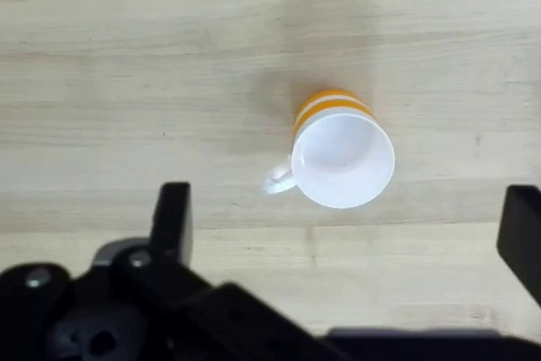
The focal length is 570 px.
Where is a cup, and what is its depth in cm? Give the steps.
Pixel: (339, 165)
Edges: (293, 135), (389, 181)
Apparent span = sqrt((389 - 293)^2 + (181 - 135)^2) = 106 px
Real span ≈ 7.7 cm
Depth = focal length * real span / apparent span = 570 * 7.7 / 106 = 41.4 cm
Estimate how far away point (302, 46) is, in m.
0.466
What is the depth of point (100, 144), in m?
0.506
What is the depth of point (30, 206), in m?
0.531
